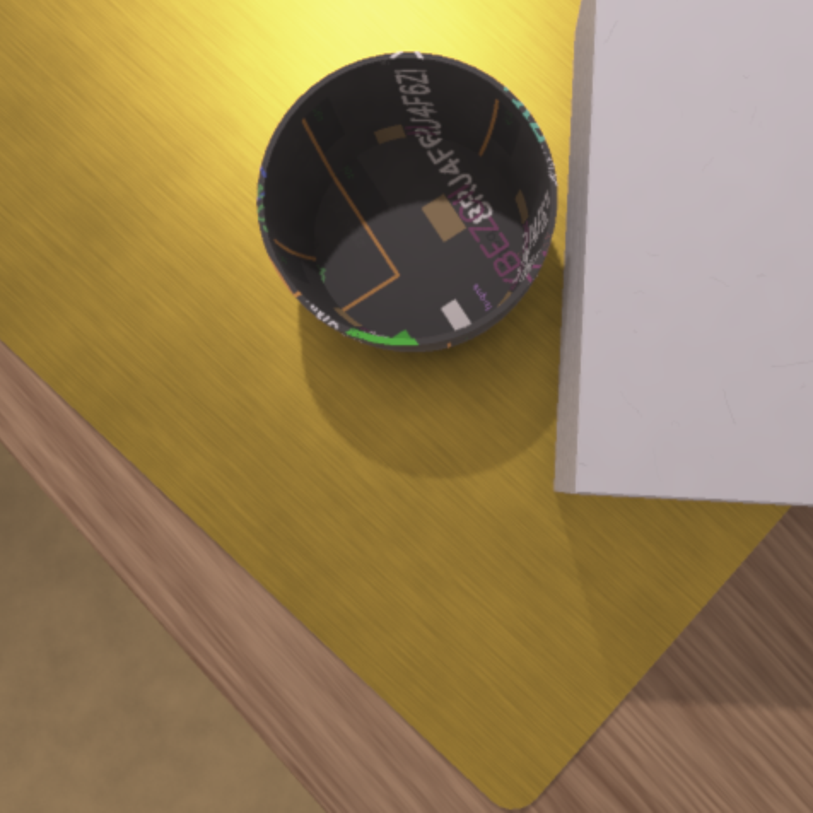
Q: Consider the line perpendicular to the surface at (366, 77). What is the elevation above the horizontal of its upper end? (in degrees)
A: 2
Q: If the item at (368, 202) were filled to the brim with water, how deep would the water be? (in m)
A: 0.060
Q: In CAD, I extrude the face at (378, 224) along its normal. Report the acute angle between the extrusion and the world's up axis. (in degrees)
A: 0
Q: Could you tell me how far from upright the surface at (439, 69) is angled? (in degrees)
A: 3
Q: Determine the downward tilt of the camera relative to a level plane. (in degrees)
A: 83
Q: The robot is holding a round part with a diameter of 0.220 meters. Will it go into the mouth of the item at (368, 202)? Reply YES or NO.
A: NO.
